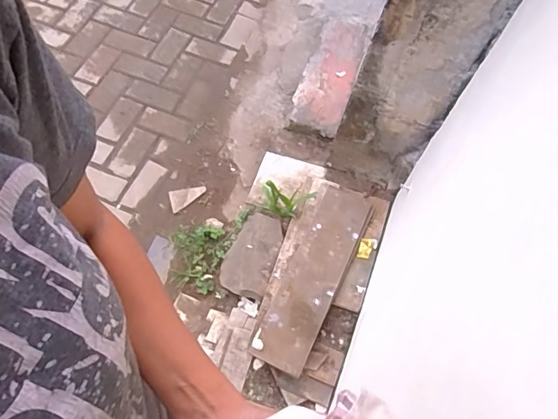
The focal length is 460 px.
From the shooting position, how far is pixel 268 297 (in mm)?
1397

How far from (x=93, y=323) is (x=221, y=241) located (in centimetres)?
133.4

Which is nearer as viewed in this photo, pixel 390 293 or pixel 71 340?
pixel 71 340

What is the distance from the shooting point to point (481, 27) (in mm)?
1011

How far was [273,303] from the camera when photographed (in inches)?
54.03

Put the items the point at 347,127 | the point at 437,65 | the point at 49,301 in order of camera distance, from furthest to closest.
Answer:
1. the point at 347,127
2. the point at 437,65
3. the point at 49,301

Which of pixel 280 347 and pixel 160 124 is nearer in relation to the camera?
pixel 280 347

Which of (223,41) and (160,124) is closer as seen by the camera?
(160,124)

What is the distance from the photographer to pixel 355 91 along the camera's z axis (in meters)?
1.301

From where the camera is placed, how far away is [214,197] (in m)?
1.645

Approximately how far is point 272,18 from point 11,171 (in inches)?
83.49

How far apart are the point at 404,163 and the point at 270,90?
68.7 centimetres

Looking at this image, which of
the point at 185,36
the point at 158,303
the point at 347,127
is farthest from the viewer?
the point at 185,36

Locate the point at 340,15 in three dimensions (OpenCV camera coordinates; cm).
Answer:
(27.6, -87.3, 208.4)

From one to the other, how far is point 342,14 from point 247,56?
0.497 meters

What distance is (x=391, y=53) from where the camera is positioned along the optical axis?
1.147m

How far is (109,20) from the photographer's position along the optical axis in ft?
6.519

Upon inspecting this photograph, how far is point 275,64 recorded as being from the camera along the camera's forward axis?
1973mm

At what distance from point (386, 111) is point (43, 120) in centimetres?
117.6

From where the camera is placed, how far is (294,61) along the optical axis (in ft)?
6.464

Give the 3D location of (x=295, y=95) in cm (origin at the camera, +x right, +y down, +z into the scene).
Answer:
(6.4, -43.7, 177.6)

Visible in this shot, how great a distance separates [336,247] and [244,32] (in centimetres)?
112.7

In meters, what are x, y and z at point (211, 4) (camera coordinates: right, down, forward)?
(-0.313, -0.949, 2.140)
